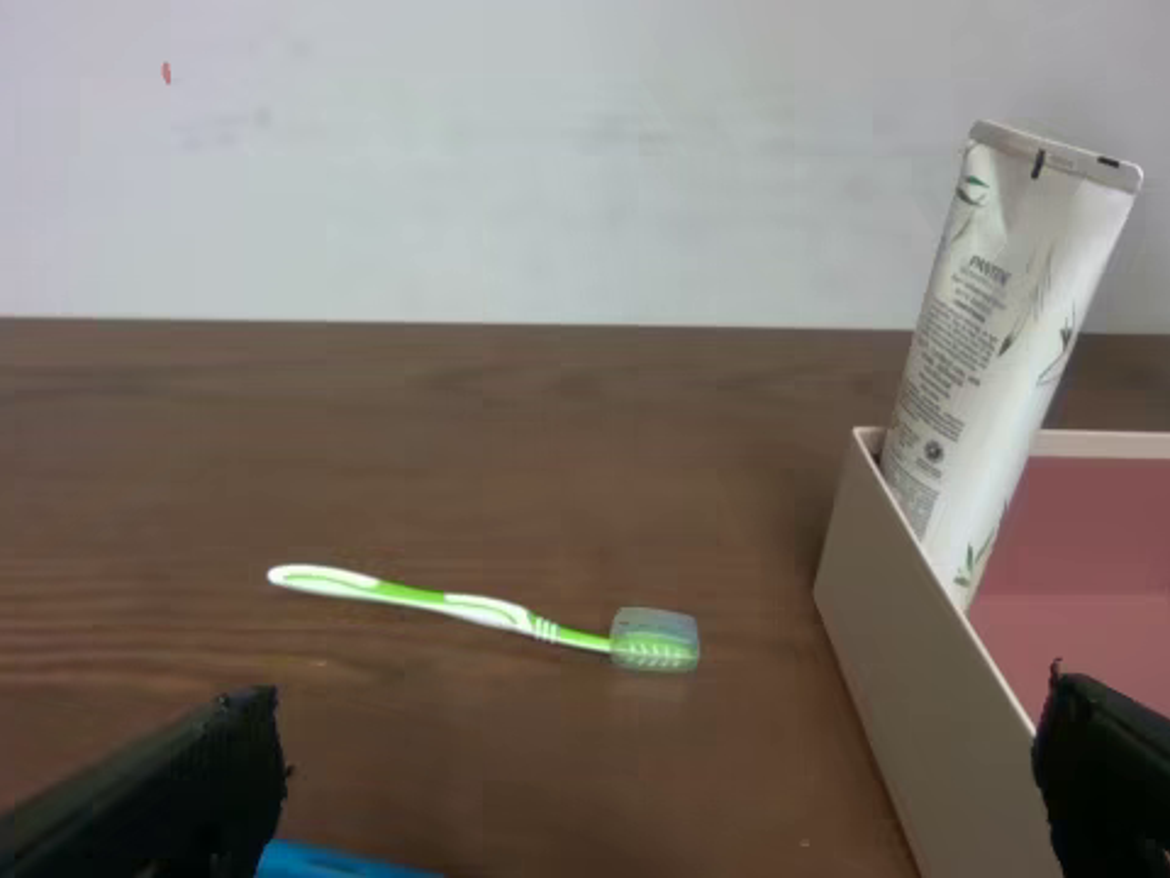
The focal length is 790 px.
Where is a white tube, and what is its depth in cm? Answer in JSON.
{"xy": [1042, 193], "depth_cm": 23.8}
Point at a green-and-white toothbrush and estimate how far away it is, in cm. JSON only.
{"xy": [652, 645], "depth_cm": 31.9}
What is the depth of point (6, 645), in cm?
30.9
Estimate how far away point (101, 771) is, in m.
0.072
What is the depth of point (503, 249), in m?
0.581
